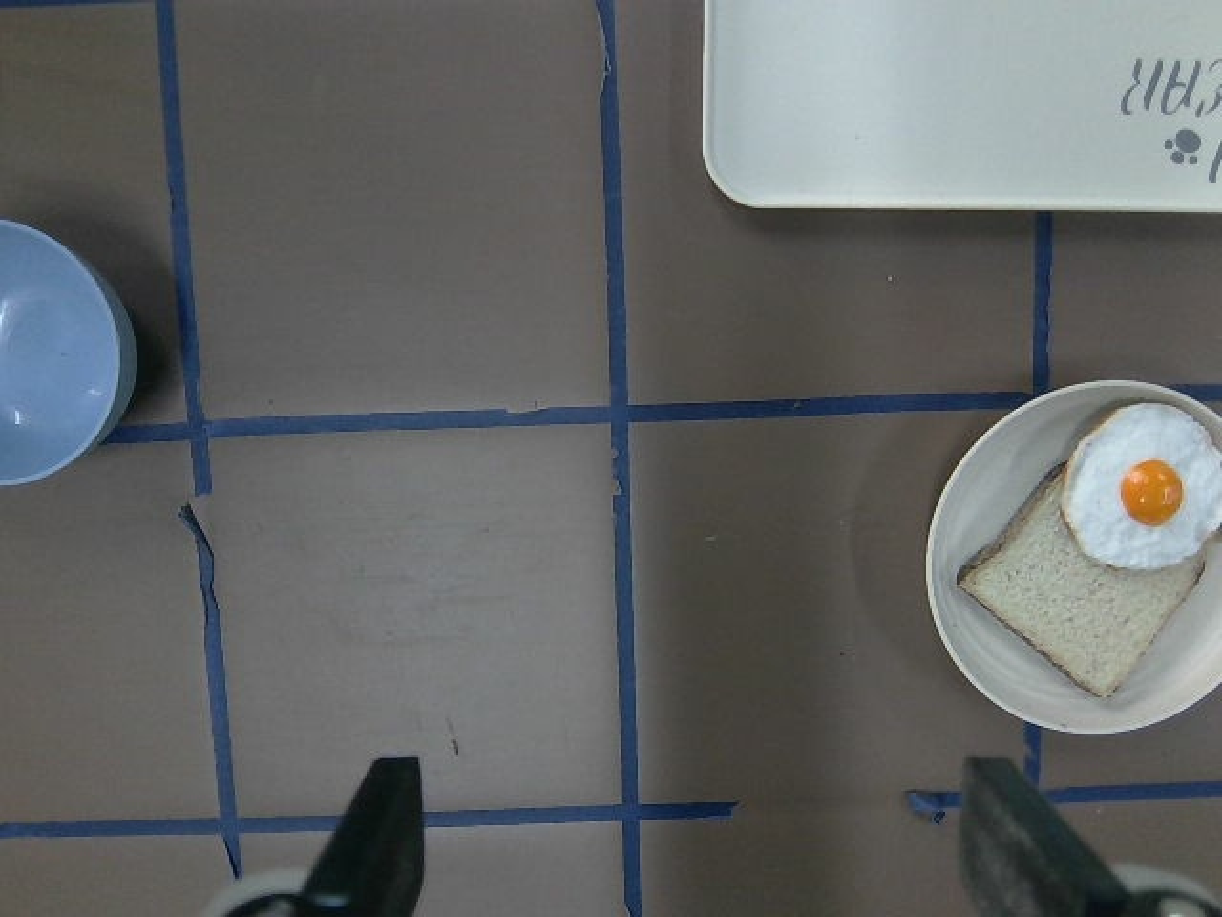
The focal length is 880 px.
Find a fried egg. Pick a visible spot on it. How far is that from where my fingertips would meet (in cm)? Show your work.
Where the fingertips would meet: pixel (684, 778), depth ≈ 16.0 cm
Fried egg: pixel (1142, 476), depth ≈ 47.9 cm
Ahead = object depth - fingertip depth = 47.9 - 16.0 = 31.9 cm
Right of the fingertips ≈ 27.2 cm
Down from the fingertips ≈ -4.8 cm
Straight-line distance = sqrt(ahead^2 + right^2 + down^2) = sqrt(31.9^2 + 27.2^2 + (-4.8)^2) = 42.2 cm
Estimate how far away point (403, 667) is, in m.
0.521
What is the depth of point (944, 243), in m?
0.496
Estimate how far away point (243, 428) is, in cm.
50.6
